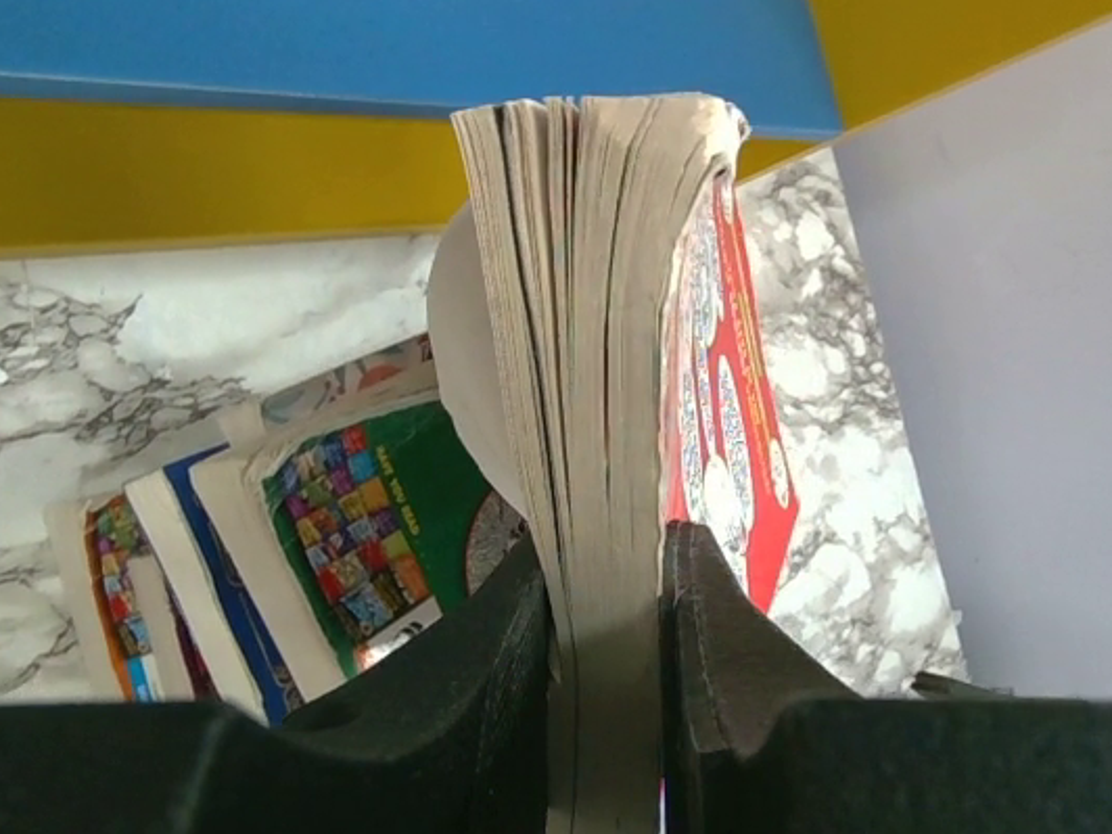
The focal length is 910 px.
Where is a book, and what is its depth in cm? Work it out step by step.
Position in the image: (592, 295)
Opposite edges: (570, 100), (660, 750)
Size in the image = √((660 − 570)² + (750 − 100)²) = 656 px
True size ≈ 8.3 cm
Distance from the camera = focal length × true size ÷ size in the image = 910 × 8.3 ÷ 656 = 11.5 cm
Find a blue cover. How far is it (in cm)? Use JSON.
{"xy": [345, 13], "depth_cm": 27.0}
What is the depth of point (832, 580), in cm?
66.6
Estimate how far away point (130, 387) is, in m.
0.340
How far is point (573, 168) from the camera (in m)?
0.112
